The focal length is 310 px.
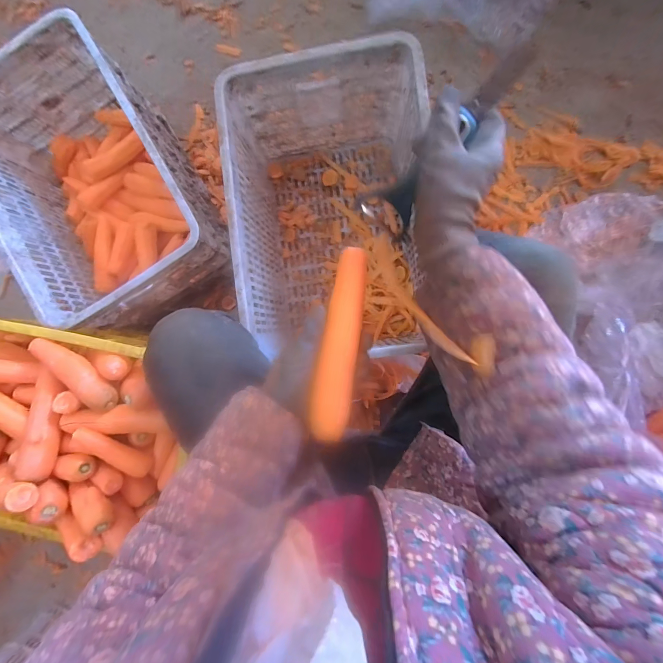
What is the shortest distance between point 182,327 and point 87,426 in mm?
302

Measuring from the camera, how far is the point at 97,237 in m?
0.740

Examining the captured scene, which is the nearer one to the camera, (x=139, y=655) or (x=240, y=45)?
(x=139, y=655)

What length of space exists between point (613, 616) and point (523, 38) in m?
1.135

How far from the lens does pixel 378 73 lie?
59.3cm

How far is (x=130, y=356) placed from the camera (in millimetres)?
558

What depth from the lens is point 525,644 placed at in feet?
0.432

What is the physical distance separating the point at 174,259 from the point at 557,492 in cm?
61.6

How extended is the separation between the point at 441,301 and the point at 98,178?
871 mm

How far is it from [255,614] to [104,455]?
1.686 ft

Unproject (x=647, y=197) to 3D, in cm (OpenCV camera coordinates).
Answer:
(77.9, -33.0, 77.7)

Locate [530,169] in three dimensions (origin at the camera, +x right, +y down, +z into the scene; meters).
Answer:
(0.501, -0.408, 0.792)

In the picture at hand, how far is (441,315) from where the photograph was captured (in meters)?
0.275

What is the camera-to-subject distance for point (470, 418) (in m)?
0.263

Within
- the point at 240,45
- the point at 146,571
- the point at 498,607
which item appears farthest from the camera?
the point at 240,45

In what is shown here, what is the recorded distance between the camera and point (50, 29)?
617 mm

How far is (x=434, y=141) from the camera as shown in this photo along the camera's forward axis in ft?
0.853

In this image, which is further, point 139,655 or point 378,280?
point 378,280

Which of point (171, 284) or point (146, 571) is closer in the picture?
point (146, 571)

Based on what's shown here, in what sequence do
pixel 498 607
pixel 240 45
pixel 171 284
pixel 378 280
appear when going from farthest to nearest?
pixel 240 45 → pixel 378 280 → pixel 171 284 → pixel 498 607

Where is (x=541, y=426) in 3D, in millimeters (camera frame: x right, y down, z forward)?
(149, 67, 223)

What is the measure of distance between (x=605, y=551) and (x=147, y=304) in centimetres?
79.6

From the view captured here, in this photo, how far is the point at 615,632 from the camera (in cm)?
14.3
